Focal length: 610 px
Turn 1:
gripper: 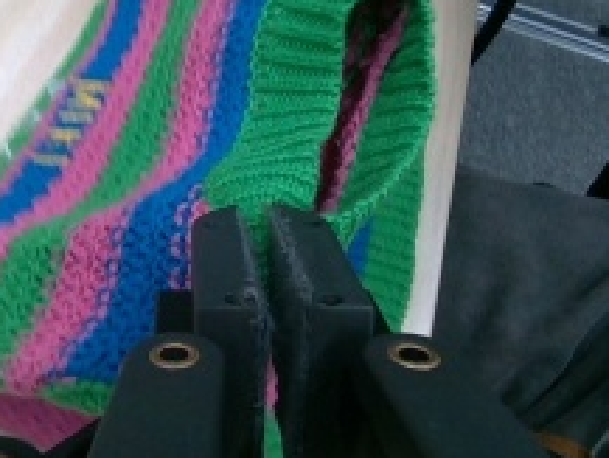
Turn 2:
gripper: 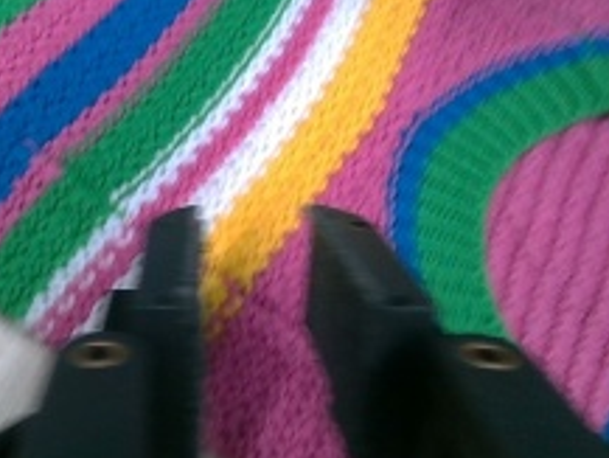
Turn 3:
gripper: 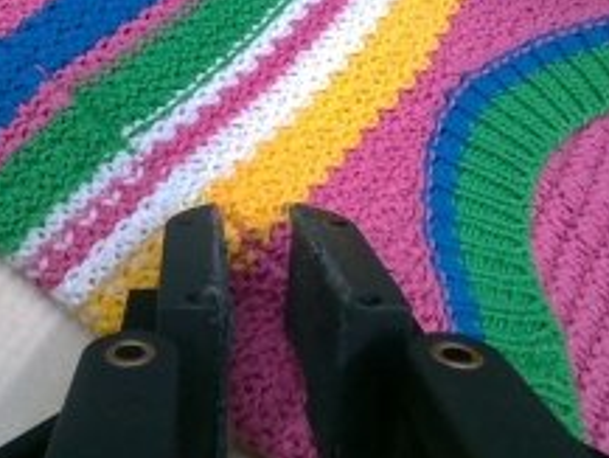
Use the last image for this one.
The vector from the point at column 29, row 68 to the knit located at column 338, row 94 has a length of 6.0cm.
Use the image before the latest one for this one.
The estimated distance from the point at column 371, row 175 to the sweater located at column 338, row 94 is 2.3cm.
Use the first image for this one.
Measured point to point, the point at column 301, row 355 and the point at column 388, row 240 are 10.8cm apart.
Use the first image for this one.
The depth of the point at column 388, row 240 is 18.1cm.
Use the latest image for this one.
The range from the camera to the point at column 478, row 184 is 11.6cm.
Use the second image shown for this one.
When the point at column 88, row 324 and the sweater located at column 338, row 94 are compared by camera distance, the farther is the sweater located at column 338, row 94.
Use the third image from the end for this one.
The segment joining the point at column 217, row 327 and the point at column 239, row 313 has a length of 0.3cm.
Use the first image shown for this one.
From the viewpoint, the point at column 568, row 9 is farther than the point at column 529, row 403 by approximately 106.3cm.
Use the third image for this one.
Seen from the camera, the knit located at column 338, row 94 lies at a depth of 12.0cm.
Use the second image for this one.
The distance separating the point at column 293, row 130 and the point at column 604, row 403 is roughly 8.2cm.
